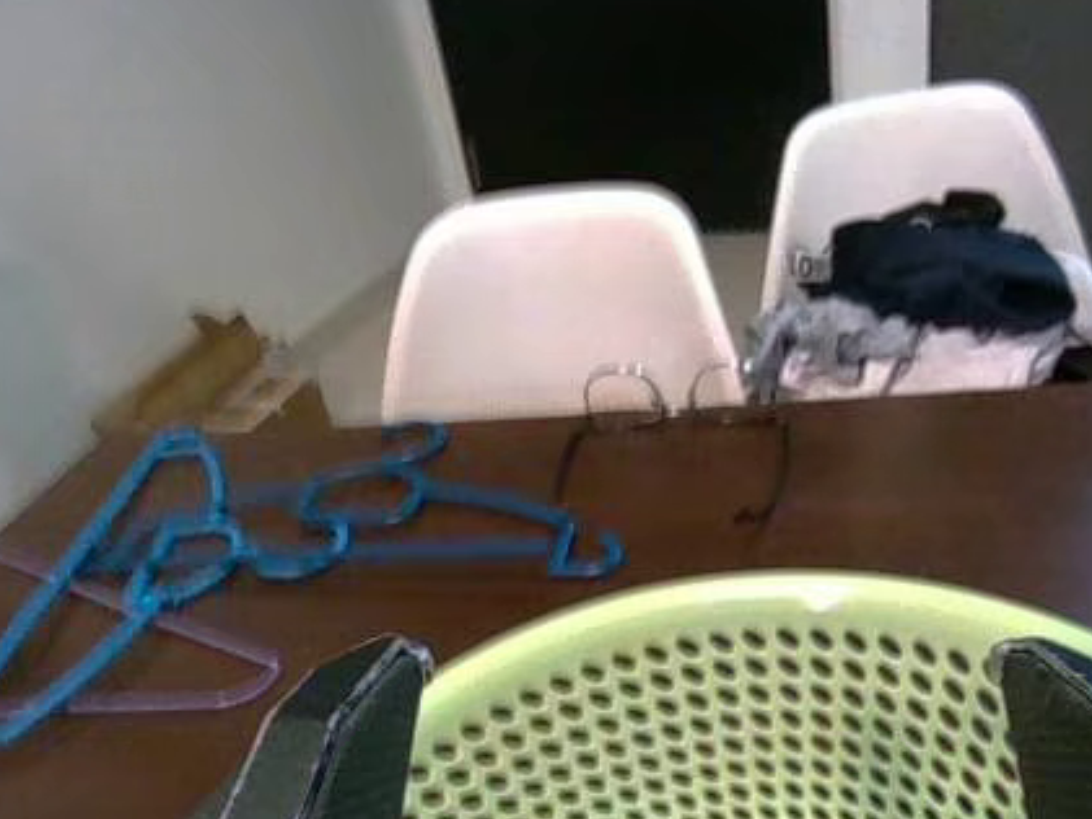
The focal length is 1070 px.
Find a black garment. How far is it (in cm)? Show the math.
Pixel: (937, 265)
Opposite edges: (834, 243), (1063, 272)
Size in the image = √((1063 − 834)² + (272 − 243)²) = 231 px
True size ≈ 20.5 cm
Distance from the camera = focal length × true size ÷ size in the image = 1070 × 20.5 ÷ 231 = 95.0 cm
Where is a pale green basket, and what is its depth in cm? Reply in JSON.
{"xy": [714, 809], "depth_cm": 36.9}
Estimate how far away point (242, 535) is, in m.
0.658
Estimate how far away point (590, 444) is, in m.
0.695
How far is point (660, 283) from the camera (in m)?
0.856
